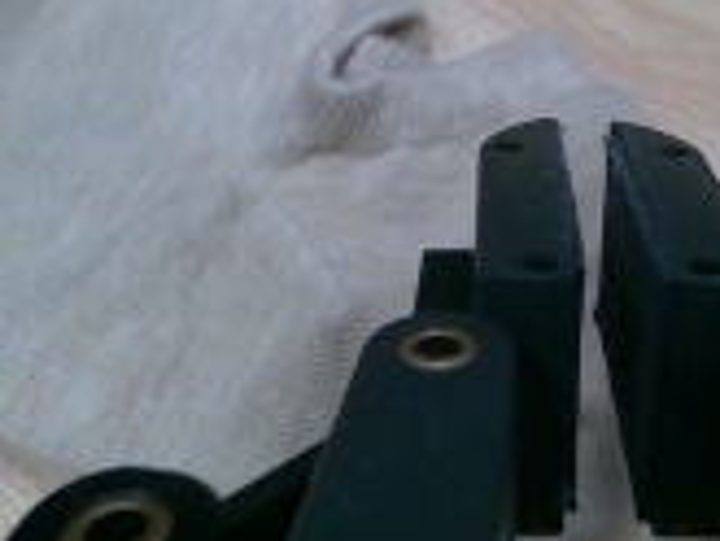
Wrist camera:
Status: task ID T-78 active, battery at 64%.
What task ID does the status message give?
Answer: The task ID is T-78.
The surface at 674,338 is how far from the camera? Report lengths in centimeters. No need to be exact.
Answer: 7 centimeters
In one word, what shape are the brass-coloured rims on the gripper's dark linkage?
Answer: Round
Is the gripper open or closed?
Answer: The gripper is slightly open, with a gap between its jaws.
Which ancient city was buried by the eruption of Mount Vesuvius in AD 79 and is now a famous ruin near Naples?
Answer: The city was Pompeii.
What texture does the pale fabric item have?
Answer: Fine knitted ribbing
